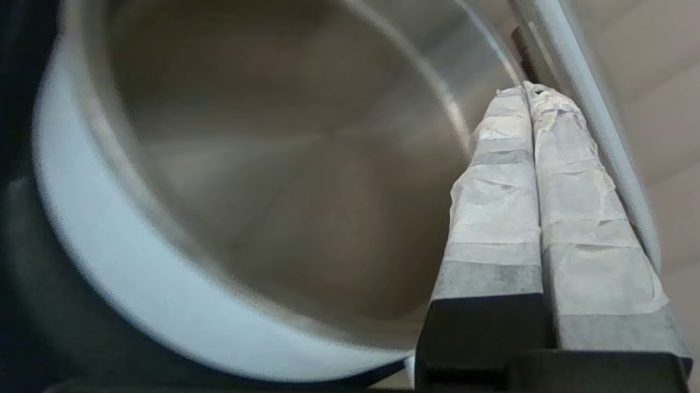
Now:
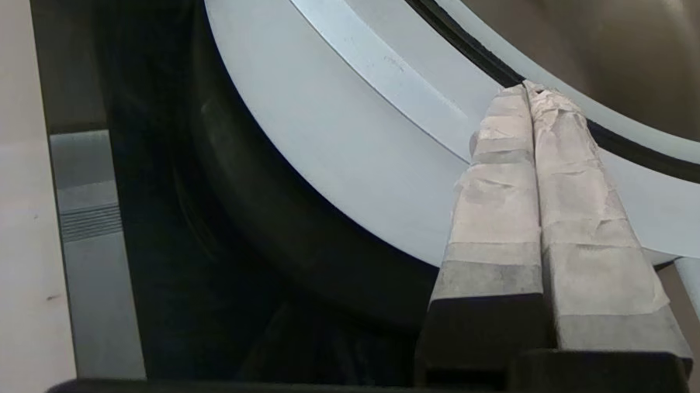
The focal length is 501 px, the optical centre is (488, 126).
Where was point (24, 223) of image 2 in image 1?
out of view
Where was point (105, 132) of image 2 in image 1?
out of view
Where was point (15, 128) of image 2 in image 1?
out of view
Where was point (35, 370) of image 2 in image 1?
out of view
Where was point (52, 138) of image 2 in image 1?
out of view
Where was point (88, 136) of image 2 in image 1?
out of view
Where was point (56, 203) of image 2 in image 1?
out of view
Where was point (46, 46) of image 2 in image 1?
out of view
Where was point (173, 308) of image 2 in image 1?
out of view
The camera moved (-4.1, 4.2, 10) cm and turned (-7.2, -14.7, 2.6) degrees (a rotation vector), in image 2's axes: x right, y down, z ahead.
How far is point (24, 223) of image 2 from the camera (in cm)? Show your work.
Match in image 1: out of view, so can't triangulate
Depth ≈ 16.6 cm
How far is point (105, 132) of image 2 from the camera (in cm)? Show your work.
Match in image 1: out of view, so can't triangulate
Depth ≈ 18.8 cm
